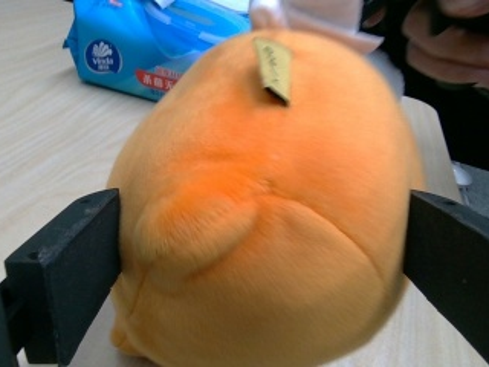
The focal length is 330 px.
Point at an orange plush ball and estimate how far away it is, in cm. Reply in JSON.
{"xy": [265, 185], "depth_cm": 7.2}
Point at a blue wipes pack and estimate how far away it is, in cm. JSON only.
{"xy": [136, 42], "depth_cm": 26.4}
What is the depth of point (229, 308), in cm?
7.1
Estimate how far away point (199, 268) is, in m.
0.070
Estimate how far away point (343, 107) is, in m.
0.080
